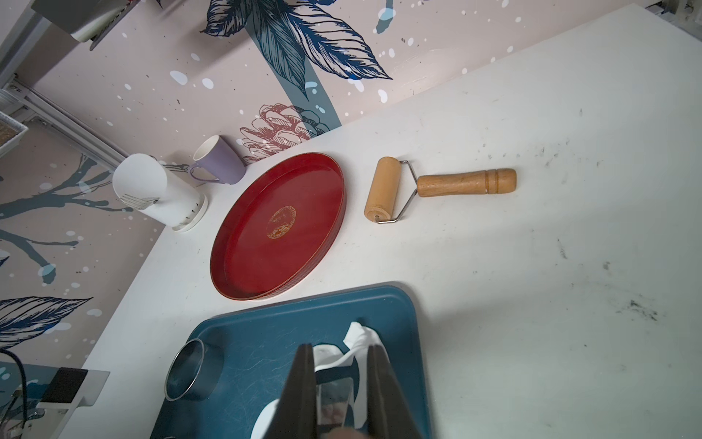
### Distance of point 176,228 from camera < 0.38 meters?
no

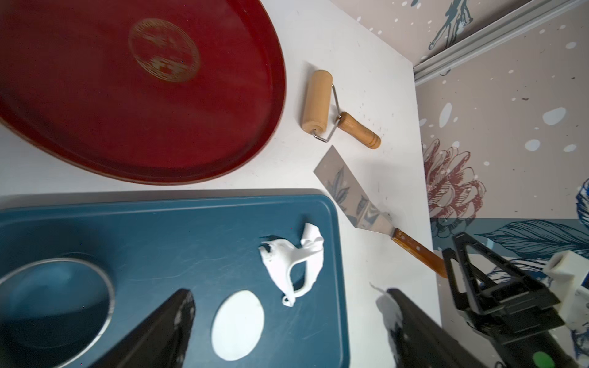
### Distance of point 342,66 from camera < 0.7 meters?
yes

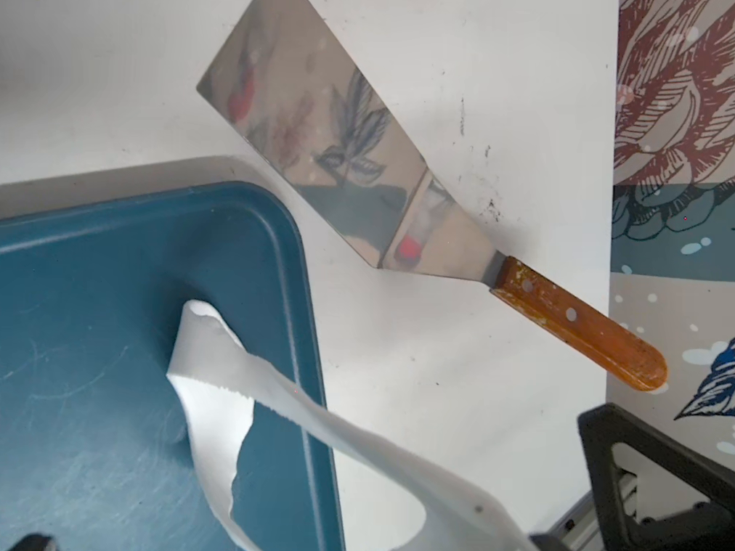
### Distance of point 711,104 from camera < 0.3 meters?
no

